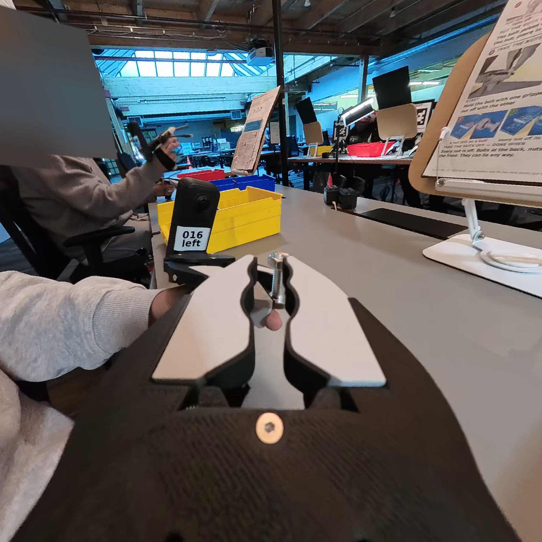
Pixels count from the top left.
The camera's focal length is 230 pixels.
depth to the spot at 411,104 - 161.2 centimetres
far object the spot at 294,248 vs the spot at 41,334 - the spot at 294,248
the spot at 502,169 distance from lens - 30.8 centimetres
farther of the spot at 471,382 and the spot at 419,128 - the spot at 419,128
